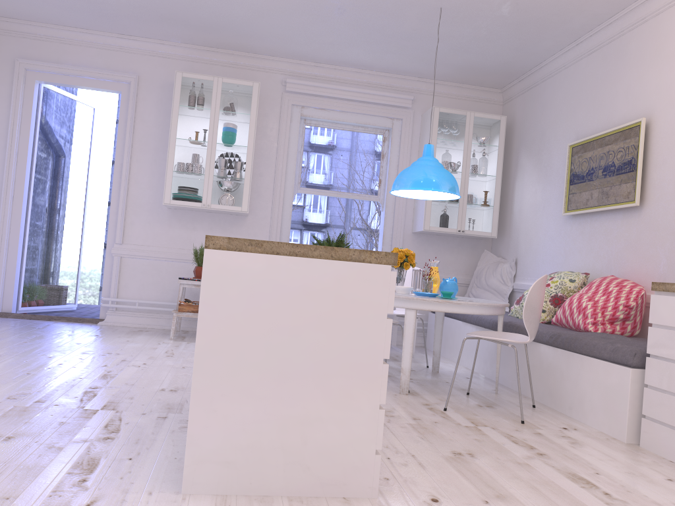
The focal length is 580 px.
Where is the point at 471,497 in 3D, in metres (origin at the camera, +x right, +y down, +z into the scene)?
(0.48, 0.87, 2.08)

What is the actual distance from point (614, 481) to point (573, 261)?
284 cm

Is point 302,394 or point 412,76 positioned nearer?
point 302,394

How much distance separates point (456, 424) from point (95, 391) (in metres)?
1.93

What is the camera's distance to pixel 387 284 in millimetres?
2011

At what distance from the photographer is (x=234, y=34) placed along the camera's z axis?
222 inches

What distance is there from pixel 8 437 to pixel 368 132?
4995 mm

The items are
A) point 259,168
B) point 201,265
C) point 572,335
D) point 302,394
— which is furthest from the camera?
point 259,168

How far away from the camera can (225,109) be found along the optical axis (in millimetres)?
5740

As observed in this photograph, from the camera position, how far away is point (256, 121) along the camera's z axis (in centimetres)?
580

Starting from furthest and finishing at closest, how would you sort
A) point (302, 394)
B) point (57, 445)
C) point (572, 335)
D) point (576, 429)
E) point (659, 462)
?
point (572, 335), point (576, 429), point (659, 462), point (57, 445), point (302, 394)

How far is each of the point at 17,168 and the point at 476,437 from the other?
518 cm

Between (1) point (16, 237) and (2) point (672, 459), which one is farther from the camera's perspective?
(1) point (16, 237)

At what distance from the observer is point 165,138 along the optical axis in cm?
603

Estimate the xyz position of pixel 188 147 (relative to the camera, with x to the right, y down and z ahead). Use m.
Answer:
(-1.44, -1.03, 5.68)

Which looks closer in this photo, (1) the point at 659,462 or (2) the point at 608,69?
(1) the point at 659,462

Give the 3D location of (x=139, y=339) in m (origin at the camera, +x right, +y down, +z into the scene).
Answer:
(-1.73, 0.76, 5.09)

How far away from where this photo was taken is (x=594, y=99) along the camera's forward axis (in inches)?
192

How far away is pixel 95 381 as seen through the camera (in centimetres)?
337

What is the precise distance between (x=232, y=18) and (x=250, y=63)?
92 centimetres

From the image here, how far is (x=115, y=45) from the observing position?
5947 millimetres

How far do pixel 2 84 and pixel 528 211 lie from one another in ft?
17.6

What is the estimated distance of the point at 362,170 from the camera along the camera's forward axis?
21.4ft
